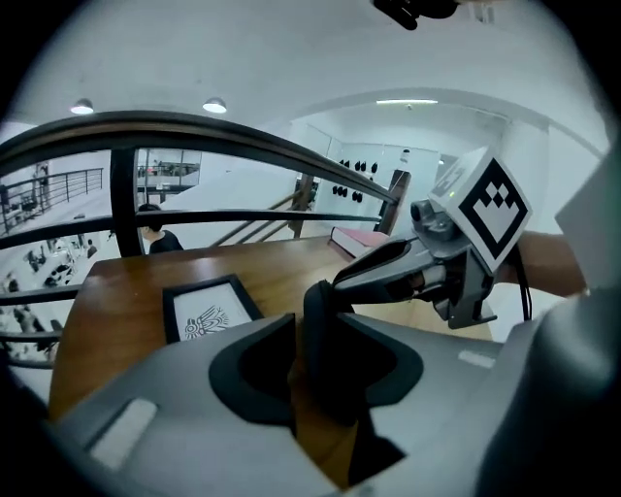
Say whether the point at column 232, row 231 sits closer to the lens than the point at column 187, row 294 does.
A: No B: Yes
A

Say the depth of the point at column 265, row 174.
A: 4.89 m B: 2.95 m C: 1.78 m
C

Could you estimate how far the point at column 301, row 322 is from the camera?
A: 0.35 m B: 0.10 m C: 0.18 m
C

